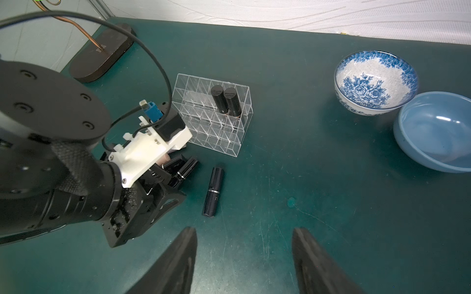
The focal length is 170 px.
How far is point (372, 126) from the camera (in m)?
0.297
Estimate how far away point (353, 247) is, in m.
0.234
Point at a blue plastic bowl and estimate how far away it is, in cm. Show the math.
Pixel: (433, 132)
Edge pixels: (431, 91), (431, 169)
Span in pixels = 169 - 91 = 78 px
Real span: about 11.6 cm
Distance from the camera = focal length * real span / span in pixels = 170 * 11.6 / 78 = 25.3 cm
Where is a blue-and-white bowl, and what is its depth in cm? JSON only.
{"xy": [374, 81], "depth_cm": 30.6}
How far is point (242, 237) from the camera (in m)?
0.260
